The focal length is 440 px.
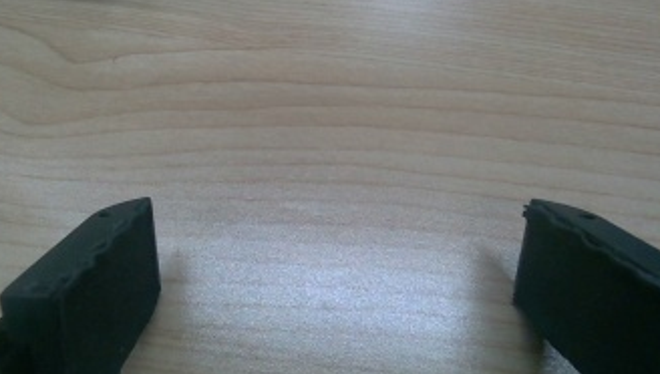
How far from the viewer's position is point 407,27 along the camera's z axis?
0.487ft

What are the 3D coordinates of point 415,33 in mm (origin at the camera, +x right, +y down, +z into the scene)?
(28, -51, 147)

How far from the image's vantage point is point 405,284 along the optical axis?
0.106 meters

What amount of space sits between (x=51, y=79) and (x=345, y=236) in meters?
0.102

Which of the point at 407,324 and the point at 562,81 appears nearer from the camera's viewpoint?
the point at 407,324

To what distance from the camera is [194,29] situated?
14.2cm

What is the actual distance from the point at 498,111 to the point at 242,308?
0.093 metres

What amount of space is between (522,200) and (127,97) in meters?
0.116

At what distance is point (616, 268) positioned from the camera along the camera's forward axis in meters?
0.068

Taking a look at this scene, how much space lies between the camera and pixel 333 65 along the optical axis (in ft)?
0.453

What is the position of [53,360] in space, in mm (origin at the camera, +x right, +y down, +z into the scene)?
(-38, 24, 57)

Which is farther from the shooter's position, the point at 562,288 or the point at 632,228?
the point at 632,228

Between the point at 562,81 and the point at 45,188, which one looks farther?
the point at 562,81

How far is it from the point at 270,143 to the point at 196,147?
2.1cm

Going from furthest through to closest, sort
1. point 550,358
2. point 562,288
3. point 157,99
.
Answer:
point 157,99
point 550,358
point 562,288

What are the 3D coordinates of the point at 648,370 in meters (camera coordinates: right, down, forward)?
(0.045, 0.026, 0.064)

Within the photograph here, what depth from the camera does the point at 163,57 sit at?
0.136 meters

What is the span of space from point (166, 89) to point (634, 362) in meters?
0.126

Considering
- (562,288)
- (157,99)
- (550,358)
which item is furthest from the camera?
(157,99)

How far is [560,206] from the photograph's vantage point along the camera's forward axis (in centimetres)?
8.5

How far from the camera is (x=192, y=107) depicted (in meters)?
0.127

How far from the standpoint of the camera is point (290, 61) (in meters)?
0.138
